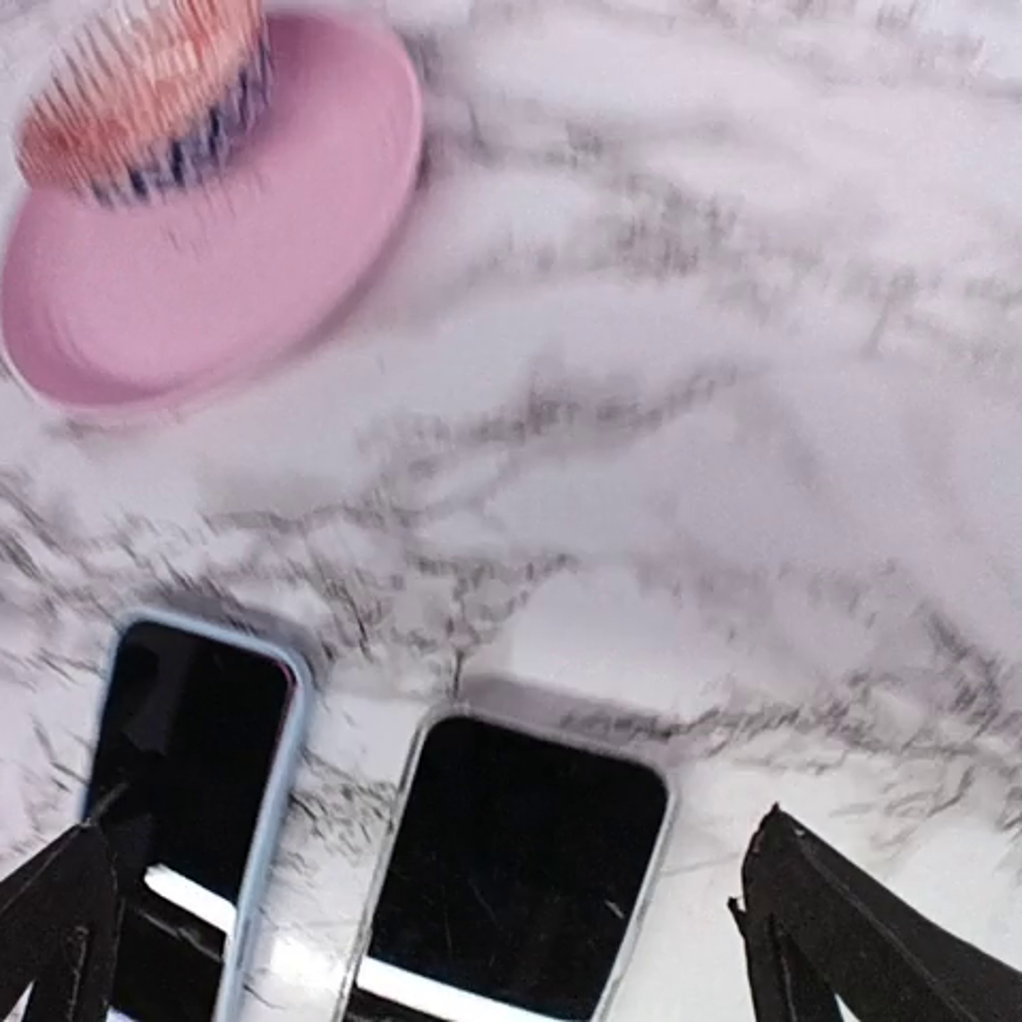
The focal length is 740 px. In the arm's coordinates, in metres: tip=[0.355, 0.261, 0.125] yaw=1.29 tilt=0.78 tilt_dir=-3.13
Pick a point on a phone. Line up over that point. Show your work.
Phone: at (529, 846)
Where the gripper would land: (532, 796)
Offset right in the picture ≈ -0.001 m
Offset up in the picture ≈ -0.015 m
Picture right, in the arm's axes = (cos(yaw), sin(yaw)) = (cos(1.29), sin(1.29)) = (0.277, 0.961)
Picture up, in the arm's axes = (-sin(yaw), cos(yaw)) = (-0.961, 0.277)
Move = offset right × picture right + offset up × picture up = -0.001 × (0.277, 0.961) + (-0.015) × (-0.961, 0.277) = (0.014, -0.005) m
New position = tip + move = (0.355, 0.261) + (0.014, -0.005) = (0.369, 0.256) m
Length of the move = √(0.014² + (-0.005)²) = 0.015 m
Lined up before moving (within 0.02 m)? 0.015 < 0.02, so yes
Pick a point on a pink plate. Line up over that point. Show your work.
Pink plate: at (145, 307)
Where the gripper would land: (532, 796)
Offset right in the picture ≈ -0.144 m
Offset up in the picture ≈ 0.178 m
Picture right, in the arm's axes = (cos(yaw), sin(yaw)) = (cos(1.29), sin(1.29)) = (0.277, 0.961)
Picture up, in the arm's axes = (-sin(yaw), cos(yaw)) = (-0.961, 0.277)
Move = offset right × picture right + offset up × picture up = -0.144 × (0.277, 0.961) + 0.178 × (-0.961, 0.277) = (-0.211, -0.089) m
New position = tip + move = (0.355, 0.261) + (-0.211, -0.089) = (0.144, 0.172) m
Length of the move = √((-0.211)² + (-0.089)²) = 0.229 m
Lined up before moving (within 0.02 m)? 0.229 ≥ 0.02, so no
